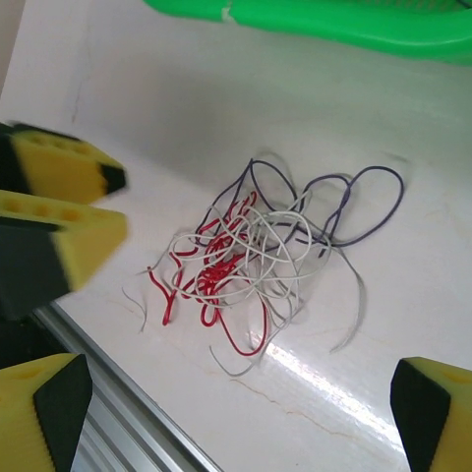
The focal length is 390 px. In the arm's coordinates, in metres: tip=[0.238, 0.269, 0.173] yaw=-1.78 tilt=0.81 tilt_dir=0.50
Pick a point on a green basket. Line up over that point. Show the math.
Green basket: at (439, 29)
Going straight down, the gripper lands at: (392, 320)
Gap right in the image ≈ 0.041 m
Gap up in the image ≈ 0.109 m
Image right, in the arm's axes = (cos(yaw), sin(yaw)) = (cos(-1.78), sin(-1.78)) = (-0.208, -0.978)
Image up, in the arm's axes = (-sin(yaw), cos(yaw)) = (0.978, -0.208)
Move = gap right · image right + gap up · image up = 0.041 · (-0.208, -0.978) + 0.109 · (0.978, -0.208) = (0.098, -0.063) m
Target = tip + move = (0.238, 0.269) + (0.098, -0.063) = (0.336, 0.206) m
Distance to move = √(0.098² + (-0.063)²) = 0.117 m
Lined up before the move (within 0.02 m)? 0.117 ≥ 0.02, so no
